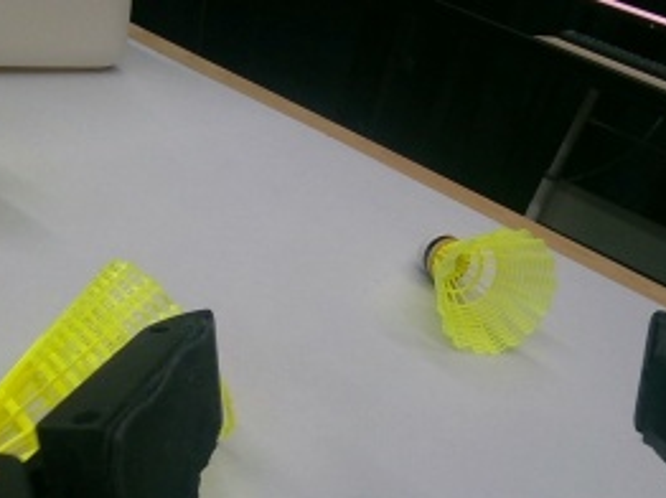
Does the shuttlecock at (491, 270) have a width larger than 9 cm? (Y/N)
N
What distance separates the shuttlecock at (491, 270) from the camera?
30.2 cm
